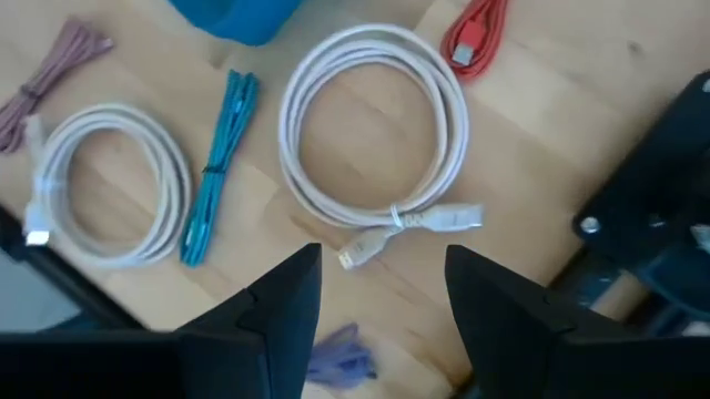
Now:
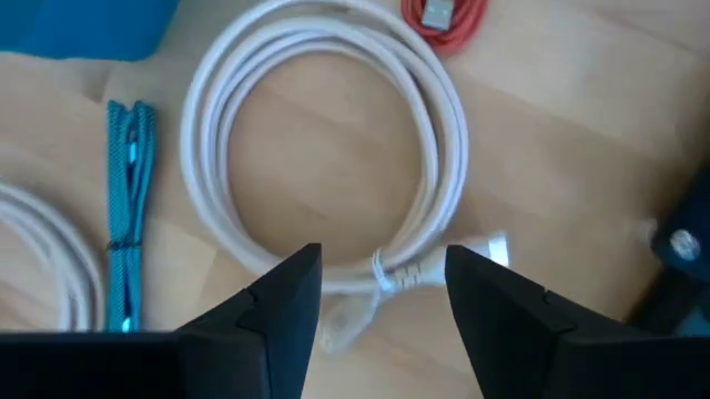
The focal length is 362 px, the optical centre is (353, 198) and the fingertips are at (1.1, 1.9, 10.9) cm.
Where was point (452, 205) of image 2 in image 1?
[449, 179]
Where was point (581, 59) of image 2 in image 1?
[549, 100]
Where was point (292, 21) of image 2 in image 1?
[370, 41]
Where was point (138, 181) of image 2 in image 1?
[236, 127]
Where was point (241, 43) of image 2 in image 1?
[333, 49]
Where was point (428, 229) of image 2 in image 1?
[431, 191]
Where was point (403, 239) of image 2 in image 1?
[413, 196]
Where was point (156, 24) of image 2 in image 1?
[275, 24]
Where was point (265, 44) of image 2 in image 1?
[348, 53]
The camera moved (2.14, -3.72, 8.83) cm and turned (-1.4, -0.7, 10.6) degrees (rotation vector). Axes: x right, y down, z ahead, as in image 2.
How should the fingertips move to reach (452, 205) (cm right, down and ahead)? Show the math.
In image 1: (449, 179)
Lens distortion: small
Without the rotation = (449, 179) rotated by (1.4, 0.7, -10.6) degrees = (448, 152)
Shift in y = 152 - 205 = -53 px
Pixels from centre = 152 - 198 = -46 px
Depth = (focal length * move down - pixels from centre * move ahead) / shift = (362 * (-3.72) - (-46) * 8.83) / (-53) = (-1346.64 - (-406.18)) / (-53) = -940.46 / (-53) = 17.7 cm
Right of the camera = (x - centre x) * depth / focal length = (452 - 353) * 17.7 / 362 = 4.8 cm
Down from the camera = (y - centre y) * depth / focal length = (205 - 198) * 17.7 / 362 = 0.3 cm
From the fingertips = (right, down, depth) - fingertips = (4.8, 0.3, 17.7) - (1.1, 1.9, 10.9) = (3.7, -1.6, 6.8) cm
Between the fingers? no
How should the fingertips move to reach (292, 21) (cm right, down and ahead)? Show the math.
In image 1: (370, 41)
Lens distortion: small
Without the rotation = (370, 41) rotated by (1.4, 0.7, -10.6) degrees = (344, 30)
Shift in x = 344 - 292 = 52 px
Pixels from centre = 344 - 353 = -9 px
Depth = (focal length * move right - pixels from centre * move ahead) / shift = (362 * 2.14 - (-9) * 8.83) / 52 = (774.68 - (-79.47)) / 52 = 854.15 / 52 = 16.4 cm
Right of the camera = (x - centre x) * depth / focal length = (292 - 353) * 16.4 / 362 = -2.8 cm
Down from the camera = (y - centre y) * depth / focal length = (21 - 198) * 16.4 / 362 = -8.0 cm
From the fingertips = (right, down, depth) - fingertips = (-2.8, -8.0, 16.4) - (1.1, 1.9, 10.9) = (-3.9, -9.9, 5.5) cm
Between the fingers? no
